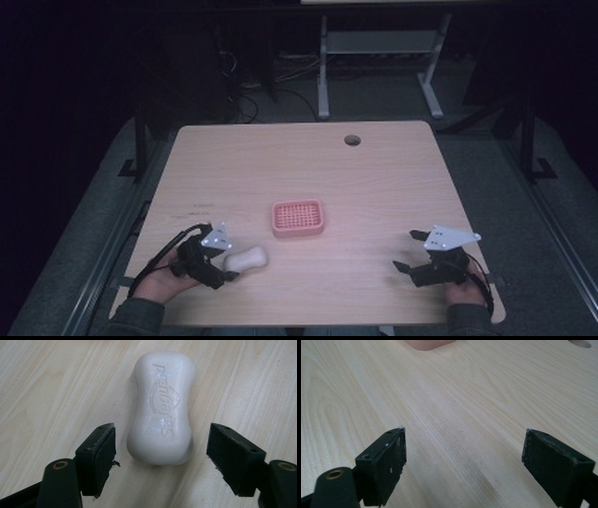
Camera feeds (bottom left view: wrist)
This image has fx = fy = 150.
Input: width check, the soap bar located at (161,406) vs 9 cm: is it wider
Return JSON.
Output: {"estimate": false}
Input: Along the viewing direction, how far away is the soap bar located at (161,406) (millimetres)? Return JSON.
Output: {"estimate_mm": 110}
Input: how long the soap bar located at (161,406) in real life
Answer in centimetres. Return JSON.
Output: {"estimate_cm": 8.9}
